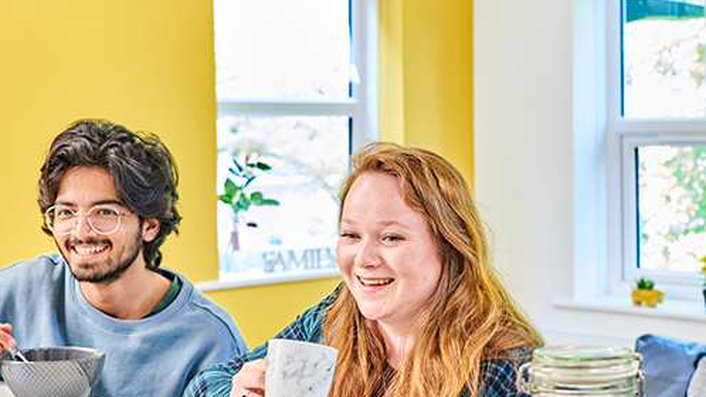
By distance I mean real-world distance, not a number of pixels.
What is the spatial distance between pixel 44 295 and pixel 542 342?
3.24ft

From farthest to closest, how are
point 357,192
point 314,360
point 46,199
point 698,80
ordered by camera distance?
point 698,80
point 46,199
point 357,192
point 314,360

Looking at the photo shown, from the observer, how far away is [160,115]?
4.07 metres

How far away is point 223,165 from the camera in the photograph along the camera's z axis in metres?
4.31

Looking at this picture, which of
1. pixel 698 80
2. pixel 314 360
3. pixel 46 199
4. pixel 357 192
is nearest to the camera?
pixel 314 360

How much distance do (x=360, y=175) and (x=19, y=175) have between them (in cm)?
220

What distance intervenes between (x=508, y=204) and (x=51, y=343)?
2745 millimetres

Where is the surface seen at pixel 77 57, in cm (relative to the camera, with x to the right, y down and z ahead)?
(-84, -43, 387)

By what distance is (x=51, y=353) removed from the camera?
1.98 metres

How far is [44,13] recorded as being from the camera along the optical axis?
380 cm

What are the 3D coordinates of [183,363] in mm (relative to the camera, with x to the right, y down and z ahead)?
(-287, 281, 2134)

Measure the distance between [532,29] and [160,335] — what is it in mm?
2767

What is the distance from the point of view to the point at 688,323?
13.6 ft

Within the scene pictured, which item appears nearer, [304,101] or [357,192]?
[357,192]

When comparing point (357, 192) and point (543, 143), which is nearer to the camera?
point (357, 192)

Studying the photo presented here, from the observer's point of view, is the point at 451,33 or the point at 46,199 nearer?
the point at 46,199

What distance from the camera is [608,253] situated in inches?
181

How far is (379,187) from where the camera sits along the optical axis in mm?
1766

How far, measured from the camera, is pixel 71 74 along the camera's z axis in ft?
12.7

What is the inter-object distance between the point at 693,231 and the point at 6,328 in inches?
116

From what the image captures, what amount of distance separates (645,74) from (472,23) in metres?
0.73

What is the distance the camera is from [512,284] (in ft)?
15.7

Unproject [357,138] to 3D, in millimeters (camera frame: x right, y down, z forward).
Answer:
(20, -226, 4680)
